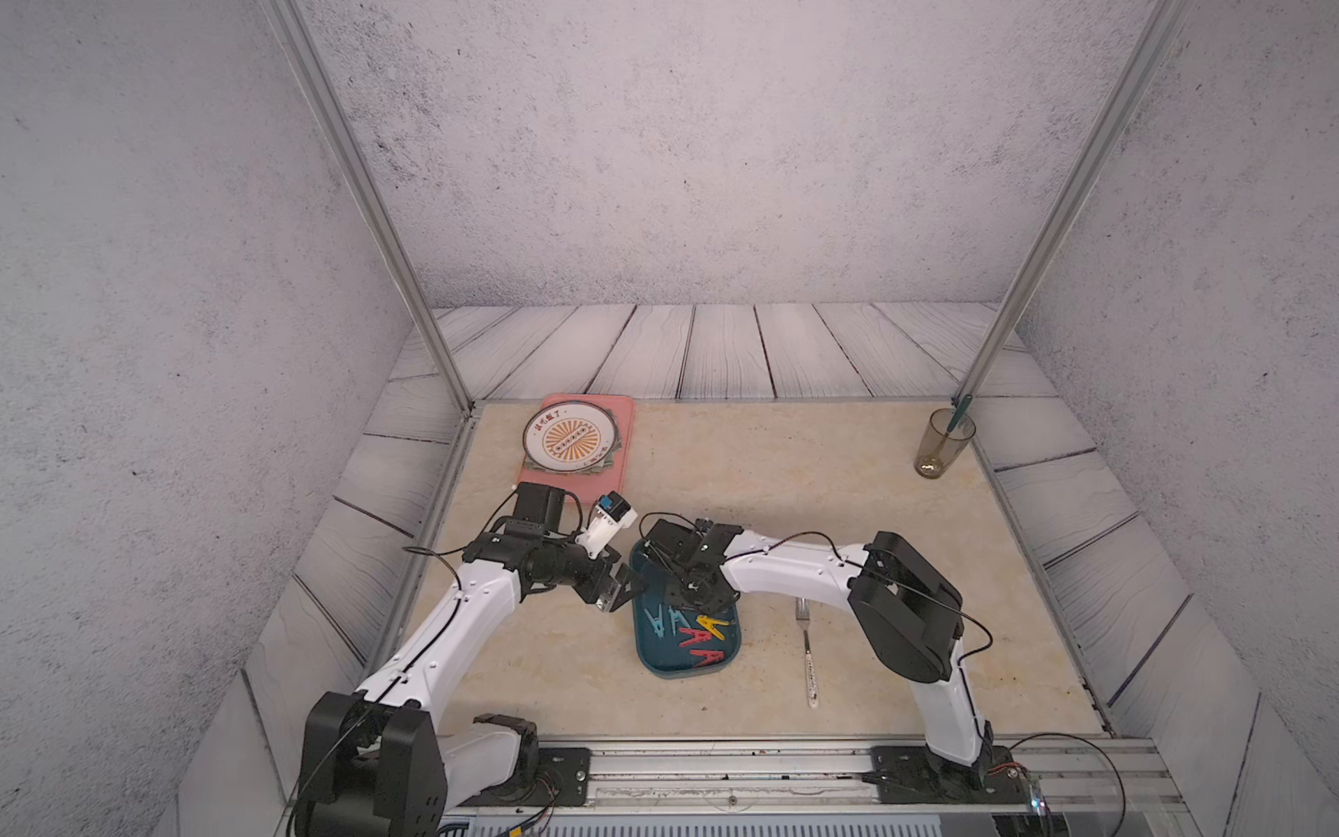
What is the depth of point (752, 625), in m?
0.904
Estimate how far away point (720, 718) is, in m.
0.802
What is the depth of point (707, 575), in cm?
65.6
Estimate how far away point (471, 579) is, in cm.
55.3
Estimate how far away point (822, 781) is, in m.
0.752
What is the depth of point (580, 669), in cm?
85.1
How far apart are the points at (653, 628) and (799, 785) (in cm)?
30.8
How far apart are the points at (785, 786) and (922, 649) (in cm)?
38.9
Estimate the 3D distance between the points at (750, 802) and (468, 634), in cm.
49.8
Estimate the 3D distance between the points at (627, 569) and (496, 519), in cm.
18.5
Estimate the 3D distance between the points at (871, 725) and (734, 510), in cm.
42.4
